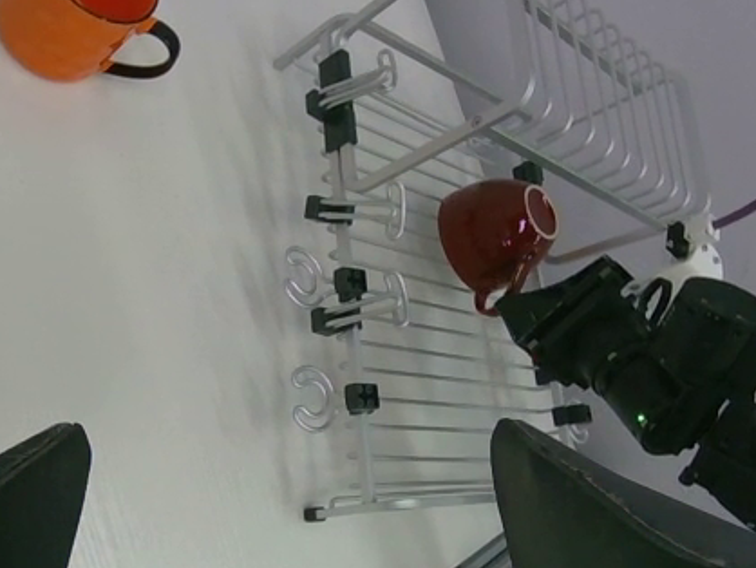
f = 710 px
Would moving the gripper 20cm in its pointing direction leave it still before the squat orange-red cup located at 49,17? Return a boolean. True
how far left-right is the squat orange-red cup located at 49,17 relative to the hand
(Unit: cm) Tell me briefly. I'd say 15.2cm left.
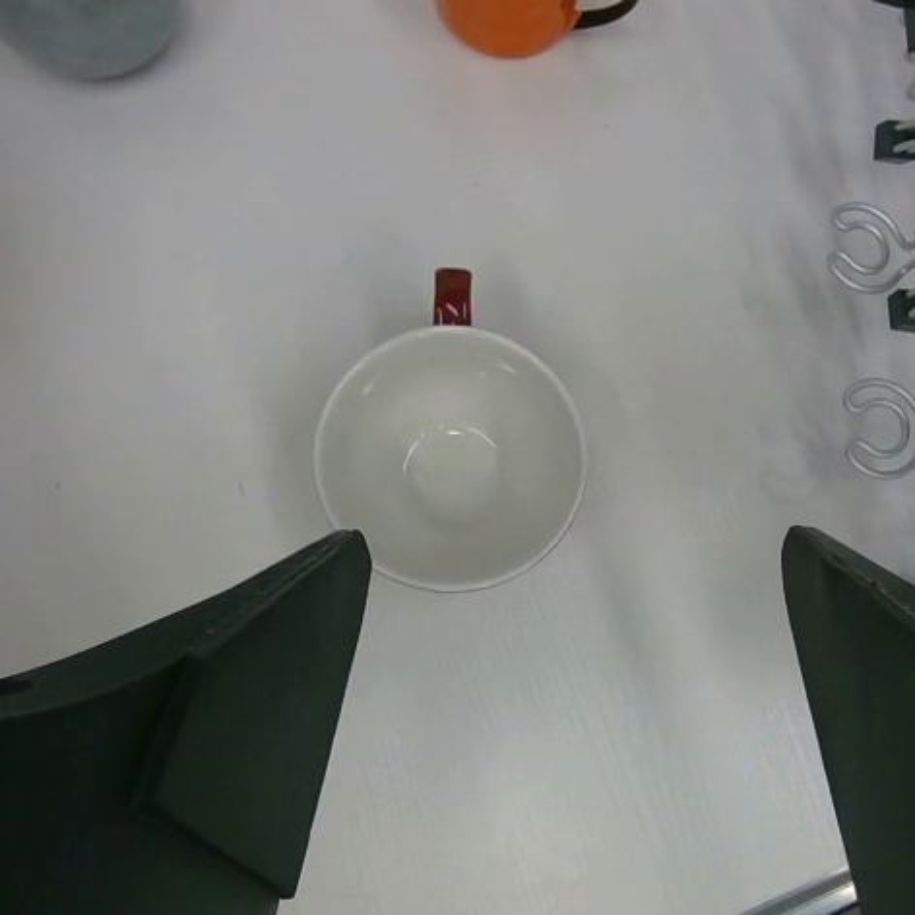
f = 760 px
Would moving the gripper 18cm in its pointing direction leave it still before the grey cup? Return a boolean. True
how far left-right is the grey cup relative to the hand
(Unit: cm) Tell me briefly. I'd say 23.7cm left.
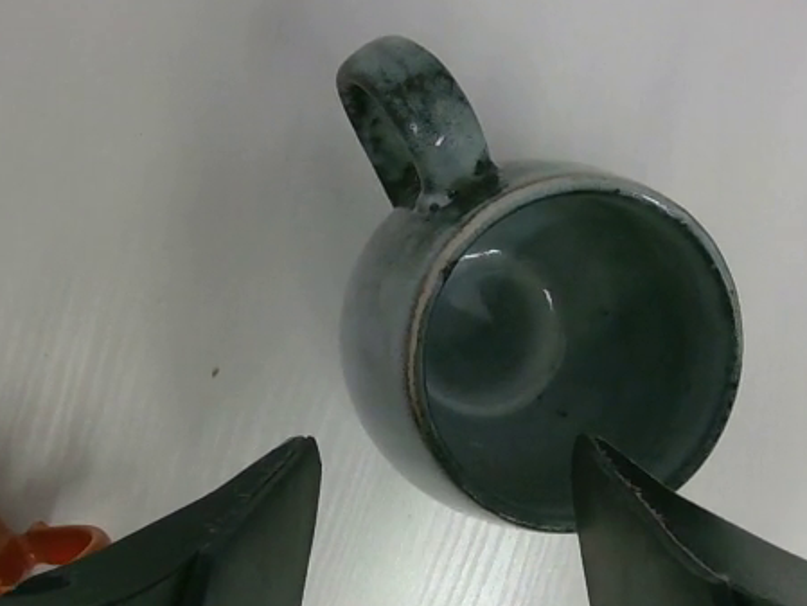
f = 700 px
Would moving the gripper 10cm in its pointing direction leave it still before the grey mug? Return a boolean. False
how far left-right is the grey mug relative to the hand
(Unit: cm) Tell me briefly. I'd say 3.0cm right.
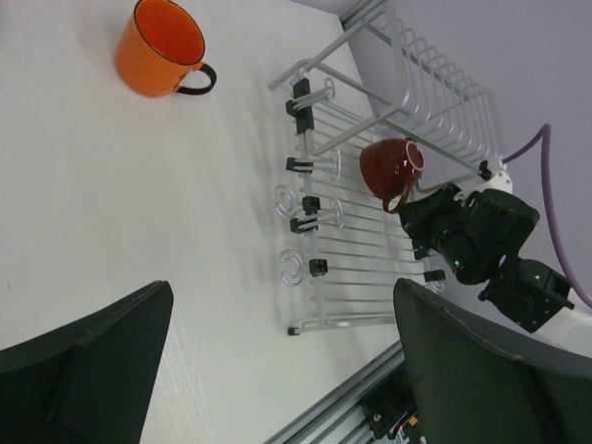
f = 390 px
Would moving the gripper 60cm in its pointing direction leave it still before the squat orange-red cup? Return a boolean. False
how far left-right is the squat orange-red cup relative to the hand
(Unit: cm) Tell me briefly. I'd say 15.3cm left.
